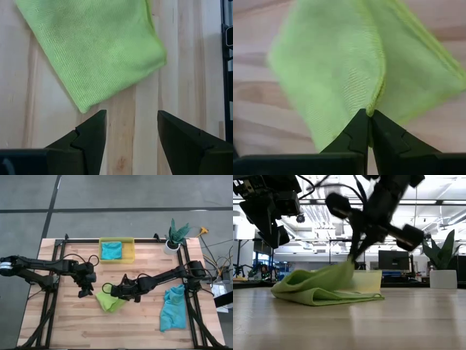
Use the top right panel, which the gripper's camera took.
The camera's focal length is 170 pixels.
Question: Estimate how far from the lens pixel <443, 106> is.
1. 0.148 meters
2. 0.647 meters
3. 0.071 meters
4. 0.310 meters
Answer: 1. 0.148 meters

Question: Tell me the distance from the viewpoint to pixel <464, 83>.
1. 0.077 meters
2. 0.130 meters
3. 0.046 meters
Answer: 2. 0.130 meters

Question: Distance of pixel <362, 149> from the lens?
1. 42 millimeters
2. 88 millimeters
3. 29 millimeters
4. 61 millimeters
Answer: 4. 61 millimeters

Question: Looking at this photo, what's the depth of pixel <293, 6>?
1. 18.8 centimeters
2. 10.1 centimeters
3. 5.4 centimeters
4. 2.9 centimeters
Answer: 1. 18.8 centimeters

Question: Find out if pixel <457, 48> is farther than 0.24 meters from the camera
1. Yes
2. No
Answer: 2. No

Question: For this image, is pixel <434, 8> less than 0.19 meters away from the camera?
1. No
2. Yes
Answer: 2. Yes

